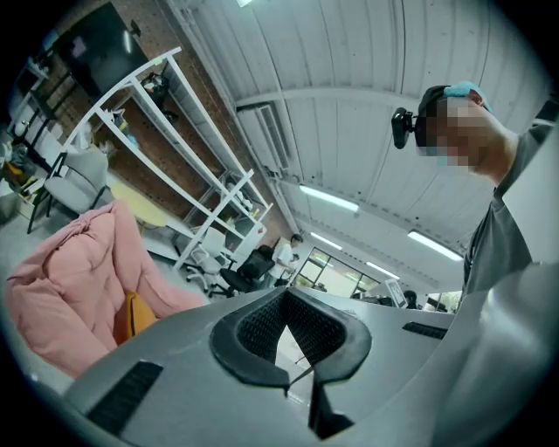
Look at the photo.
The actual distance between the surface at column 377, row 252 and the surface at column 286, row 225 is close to 12.2 ft.
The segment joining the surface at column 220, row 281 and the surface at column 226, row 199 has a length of 5.7 ft.
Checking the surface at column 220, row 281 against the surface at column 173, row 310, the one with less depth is the surface at column 173, row 310.
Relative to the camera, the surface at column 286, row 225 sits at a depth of 19.0 ft.
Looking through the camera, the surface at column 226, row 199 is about 6.8 ft away.
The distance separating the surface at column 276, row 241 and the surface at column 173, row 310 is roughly 17.0 ft.
